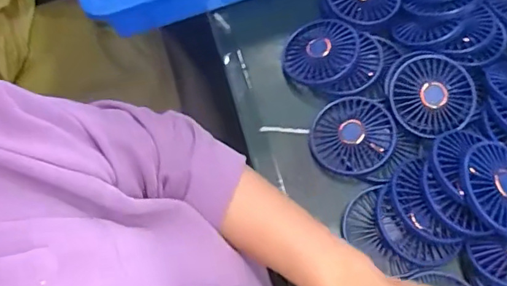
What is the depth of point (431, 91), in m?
0.505
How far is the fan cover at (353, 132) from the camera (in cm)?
51.5
